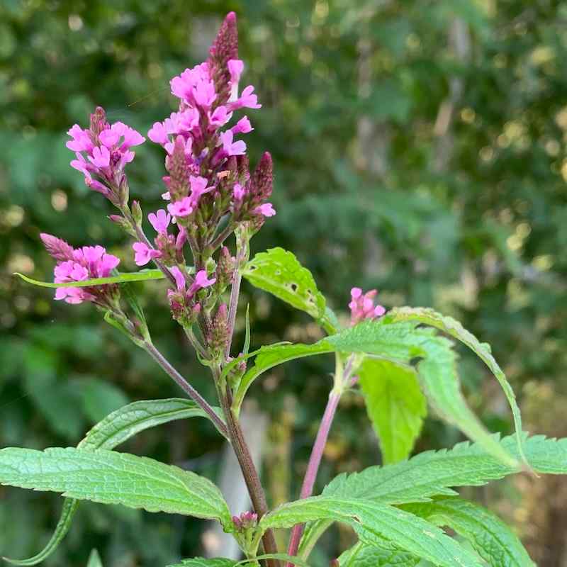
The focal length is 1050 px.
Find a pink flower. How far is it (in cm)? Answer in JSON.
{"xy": [79, 269], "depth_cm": 29.6}
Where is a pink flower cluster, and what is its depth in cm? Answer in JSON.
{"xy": [211, 140], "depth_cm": 29.4}
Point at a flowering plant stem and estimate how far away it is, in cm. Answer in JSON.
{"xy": [320, 446], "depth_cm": 33.3}
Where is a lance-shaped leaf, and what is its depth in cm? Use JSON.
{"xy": [429, 369], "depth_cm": 25.1}
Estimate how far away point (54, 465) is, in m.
0.283
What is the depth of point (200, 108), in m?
0.293
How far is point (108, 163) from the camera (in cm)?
30.1
